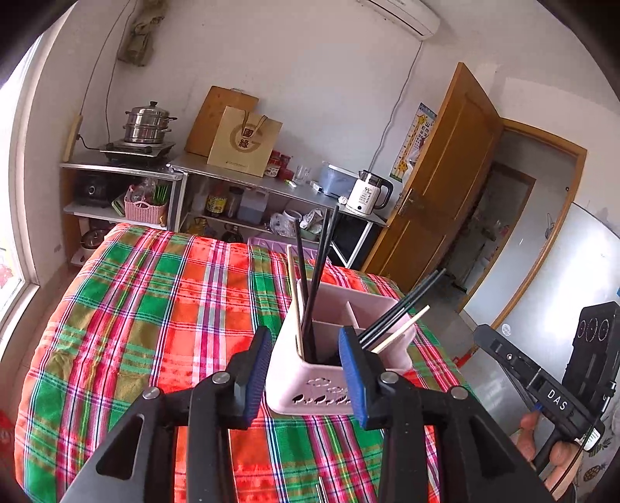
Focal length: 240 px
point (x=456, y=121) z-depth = 103 cm
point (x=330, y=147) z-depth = 143 cm
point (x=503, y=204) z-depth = 256 cm
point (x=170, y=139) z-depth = 111 cm
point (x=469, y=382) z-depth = 88 cm
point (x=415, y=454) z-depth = 4 cm
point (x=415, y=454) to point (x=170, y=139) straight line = 161 cm
